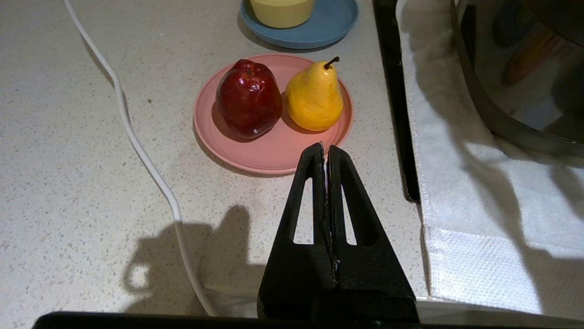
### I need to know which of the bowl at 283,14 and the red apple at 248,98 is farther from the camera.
the bowl

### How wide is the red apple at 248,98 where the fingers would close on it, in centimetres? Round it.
6 cm

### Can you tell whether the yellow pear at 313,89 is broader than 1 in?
yes

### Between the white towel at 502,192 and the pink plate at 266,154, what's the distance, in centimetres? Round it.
26 cm

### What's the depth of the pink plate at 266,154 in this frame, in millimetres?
333 mm

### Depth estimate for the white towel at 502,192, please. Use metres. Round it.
0.31 m

